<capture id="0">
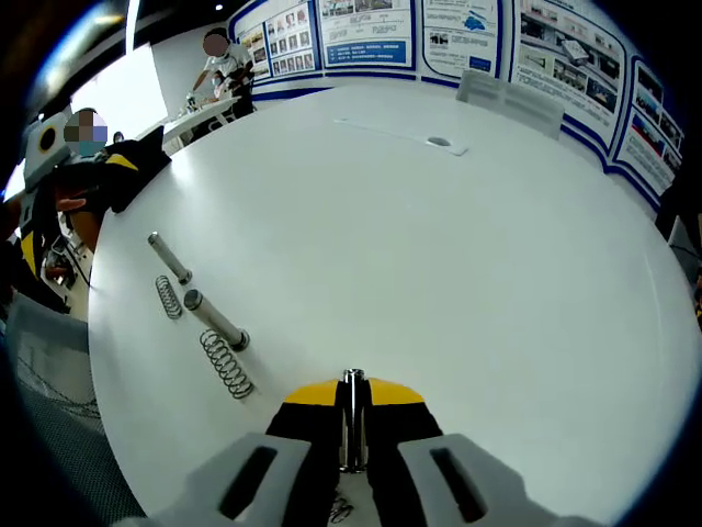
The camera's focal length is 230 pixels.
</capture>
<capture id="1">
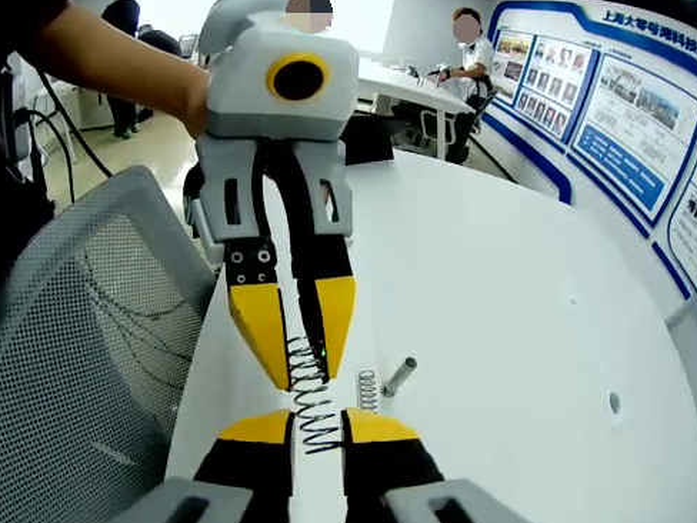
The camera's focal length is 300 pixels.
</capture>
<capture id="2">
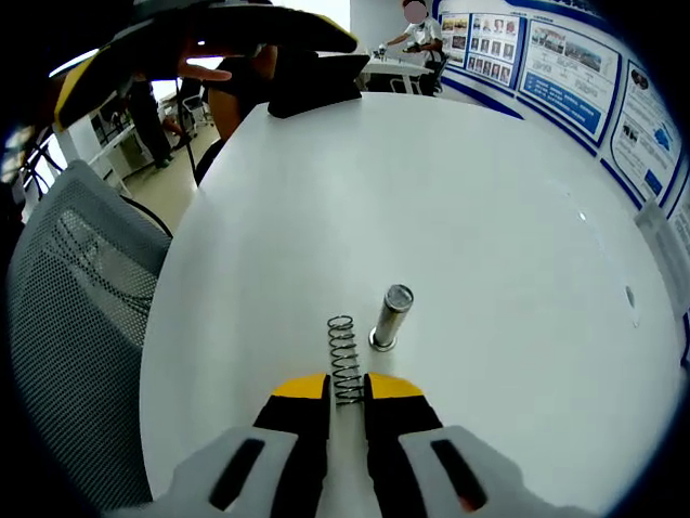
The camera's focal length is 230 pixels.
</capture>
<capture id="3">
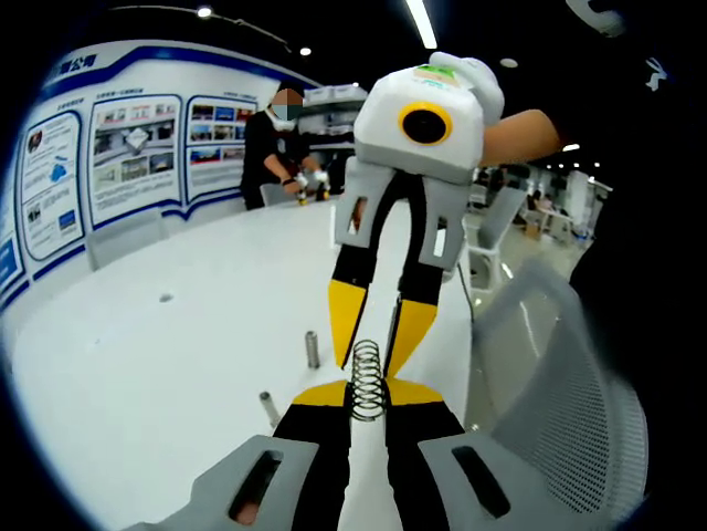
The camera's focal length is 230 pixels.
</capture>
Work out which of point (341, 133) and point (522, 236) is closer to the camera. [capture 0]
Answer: Point (522, 236).
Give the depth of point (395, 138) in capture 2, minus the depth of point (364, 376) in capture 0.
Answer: 17.6 centimetres.
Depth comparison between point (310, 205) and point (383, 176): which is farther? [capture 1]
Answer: Point (383, 176).
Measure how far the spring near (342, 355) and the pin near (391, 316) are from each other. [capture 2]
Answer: Roughly 5.3 centimetres.
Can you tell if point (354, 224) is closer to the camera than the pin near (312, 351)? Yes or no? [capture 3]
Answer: Yes.
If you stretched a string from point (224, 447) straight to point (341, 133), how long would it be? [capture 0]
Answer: Roughly 44.5 centimetres.
